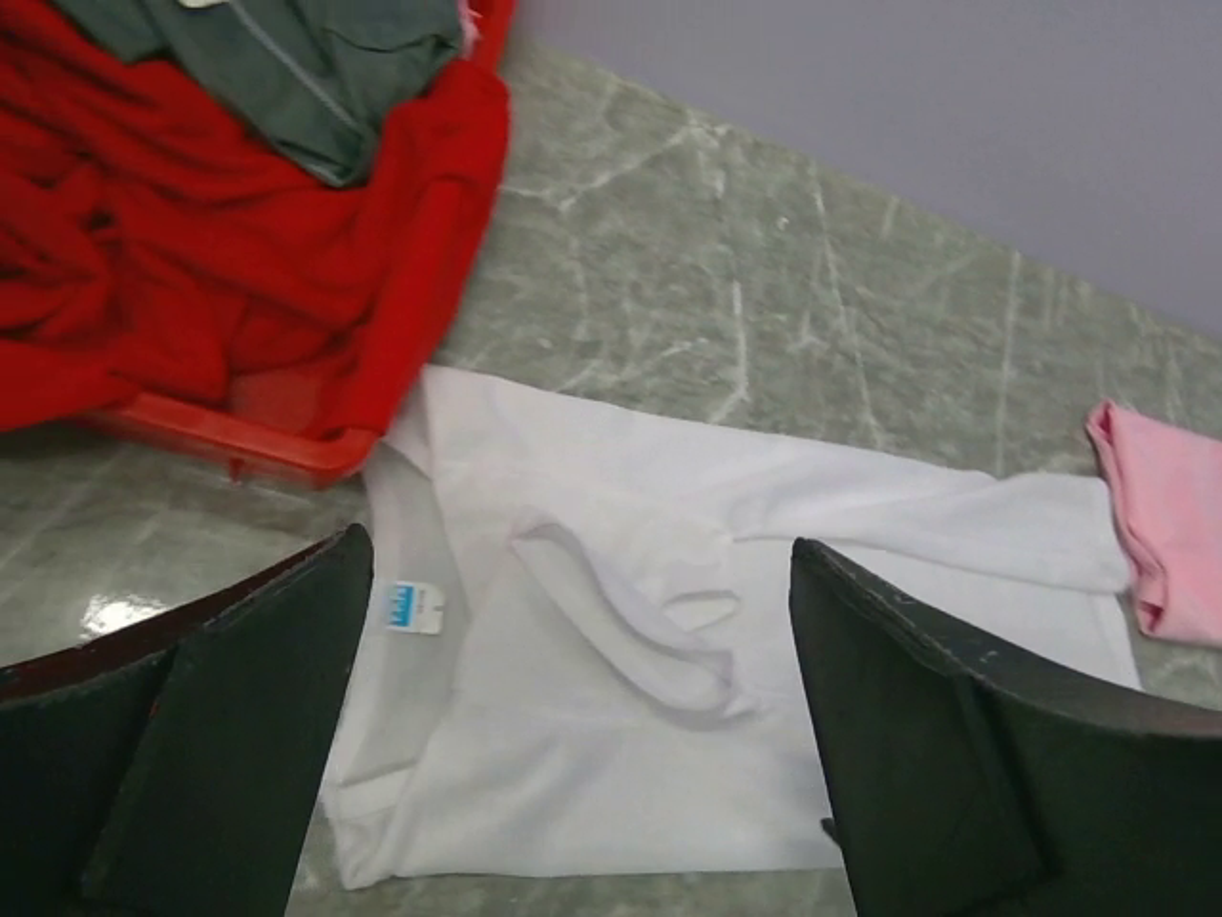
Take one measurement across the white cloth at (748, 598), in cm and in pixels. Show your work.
True size ≈ 26.9 cm
Edge pixels: (711, 870), (771, 436)
Apparent size = √((771 - 711)² + (870 - 436)²) = 438 px
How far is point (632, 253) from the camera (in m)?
0.539
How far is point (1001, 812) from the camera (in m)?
0.069
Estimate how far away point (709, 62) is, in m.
0.593
